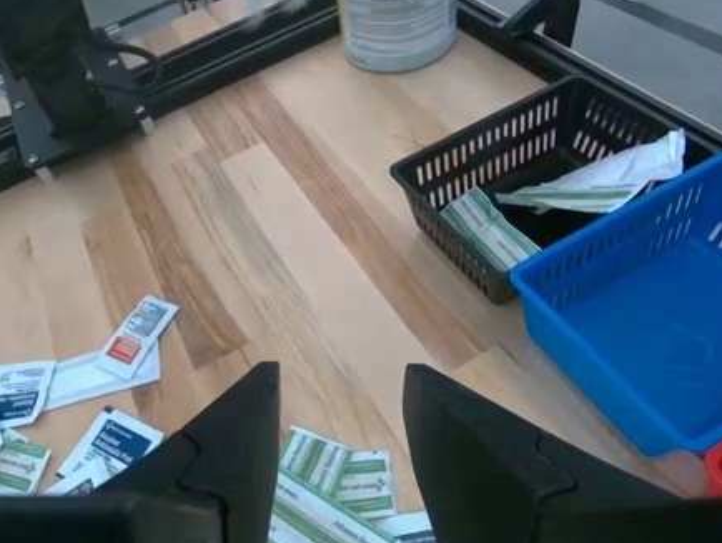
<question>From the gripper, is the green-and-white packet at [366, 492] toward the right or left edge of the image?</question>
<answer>right</answer>
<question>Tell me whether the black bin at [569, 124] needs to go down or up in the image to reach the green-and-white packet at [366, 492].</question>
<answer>down</answer>
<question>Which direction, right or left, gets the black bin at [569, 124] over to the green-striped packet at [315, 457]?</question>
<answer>left</answer>
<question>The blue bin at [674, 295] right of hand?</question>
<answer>yep</answer>
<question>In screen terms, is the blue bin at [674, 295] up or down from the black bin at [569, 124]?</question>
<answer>down</answer>
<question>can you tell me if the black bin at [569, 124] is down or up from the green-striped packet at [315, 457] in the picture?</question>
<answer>up</answer>
